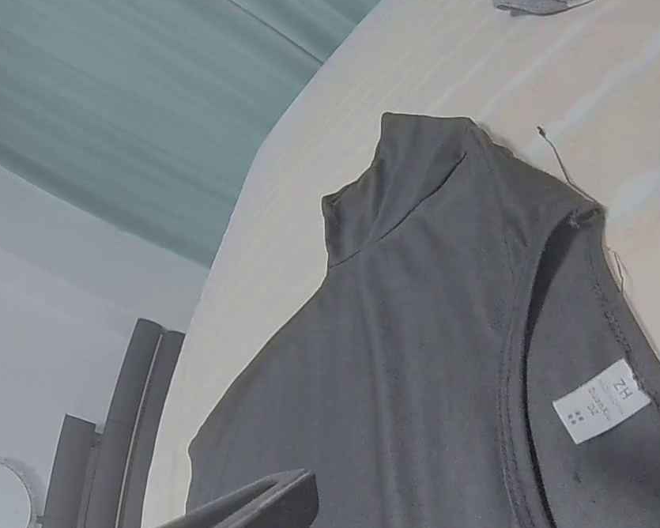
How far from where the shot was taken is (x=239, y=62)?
167.6 cm

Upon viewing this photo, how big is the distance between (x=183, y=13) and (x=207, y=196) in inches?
38.87

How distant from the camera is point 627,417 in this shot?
0.352 feet

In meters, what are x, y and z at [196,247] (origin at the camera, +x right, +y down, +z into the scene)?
(-0.851, -0.101, 2.710)

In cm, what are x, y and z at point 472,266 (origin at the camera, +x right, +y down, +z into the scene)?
(7.5, 0.1, 21.0)

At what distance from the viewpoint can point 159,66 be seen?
1.75 metres

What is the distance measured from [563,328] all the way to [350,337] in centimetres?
17.4

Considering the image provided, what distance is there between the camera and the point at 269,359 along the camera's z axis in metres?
0.44

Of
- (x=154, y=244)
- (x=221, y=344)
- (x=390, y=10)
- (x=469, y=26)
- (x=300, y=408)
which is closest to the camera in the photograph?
(x=300, y=408)

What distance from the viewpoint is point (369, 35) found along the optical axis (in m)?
0.89

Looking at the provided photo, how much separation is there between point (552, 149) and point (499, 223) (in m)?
0.05

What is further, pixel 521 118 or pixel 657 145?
pixel 521 118

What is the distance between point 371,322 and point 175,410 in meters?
0.73

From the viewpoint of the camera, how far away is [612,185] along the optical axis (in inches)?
6.06

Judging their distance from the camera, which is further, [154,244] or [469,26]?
[154,244]

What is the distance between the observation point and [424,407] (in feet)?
0.66

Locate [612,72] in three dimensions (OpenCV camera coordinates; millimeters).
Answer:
(150, -114, 180)

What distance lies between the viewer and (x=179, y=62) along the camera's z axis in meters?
1.72

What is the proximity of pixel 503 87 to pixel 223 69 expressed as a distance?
1698 mm

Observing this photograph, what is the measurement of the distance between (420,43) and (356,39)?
624mm

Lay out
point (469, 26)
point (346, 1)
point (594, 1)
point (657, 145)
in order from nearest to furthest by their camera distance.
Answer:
point (657, 145), point (594, 1), point (469, 26), point (346, 1)

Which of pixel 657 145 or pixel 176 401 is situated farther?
pixel 176 401

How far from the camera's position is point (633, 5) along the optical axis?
18.5 centimetres
